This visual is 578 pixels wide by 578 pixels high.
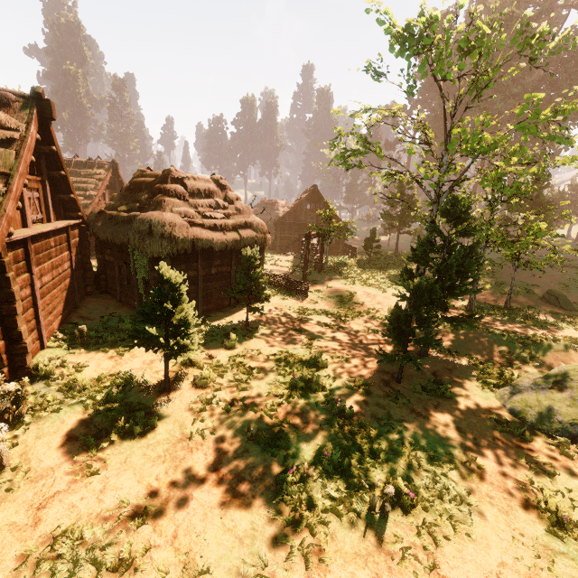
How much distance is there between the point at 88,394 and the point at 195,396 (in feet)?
9.17

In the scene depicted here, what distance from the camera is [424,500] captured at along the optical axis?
5.63 m

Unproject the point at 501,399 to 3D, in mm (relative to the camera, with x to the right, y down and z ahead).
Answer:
(6733, 3502, 9148)

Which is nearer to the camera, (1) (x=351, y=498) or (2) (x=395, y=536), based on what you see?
(2) (x=395, y=536)

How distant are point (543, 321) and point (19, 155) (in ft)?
77.8

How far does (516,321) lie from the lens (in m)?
15.7

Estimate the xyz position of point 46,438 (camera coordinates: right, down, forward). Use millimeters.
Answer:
(-5408, 3333, 6445)

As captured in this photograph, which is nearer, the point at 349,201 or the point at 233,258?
the point at 233,258

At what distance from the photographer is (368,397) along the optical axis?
347 inches

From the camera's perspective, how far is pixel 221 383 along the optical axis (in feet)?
29.4

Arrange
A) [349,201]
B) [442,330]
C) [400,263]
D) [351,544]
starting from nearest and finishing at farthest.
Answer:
1. [351,544]
2. [442,330]
3. [400,263]
4. [349,201]

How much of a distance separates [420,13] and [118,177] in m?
27.1

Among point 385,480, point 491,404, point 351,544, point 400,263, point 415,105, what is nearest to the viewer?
point 351,544

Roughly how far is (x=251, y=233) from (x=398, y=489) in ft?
39.1

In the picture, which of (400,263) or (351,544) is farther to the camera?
(400,263)

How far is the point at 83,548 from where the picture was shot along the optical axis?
4535 mm

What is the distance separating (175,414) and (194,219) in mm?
8001

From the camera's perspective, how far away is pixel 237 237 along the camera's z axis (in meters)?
13.9

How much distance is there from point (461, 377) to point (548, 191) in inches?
2164

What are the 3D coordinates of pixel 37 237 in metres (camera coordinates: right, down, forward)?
(-8.17, -1.69, 9.39)

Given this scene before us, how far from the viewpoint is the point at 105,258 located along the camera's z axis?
15203mm

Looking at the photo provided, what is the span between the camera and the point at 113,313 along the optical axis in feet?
43.9

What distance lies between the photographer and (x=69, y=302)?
39.8 ft
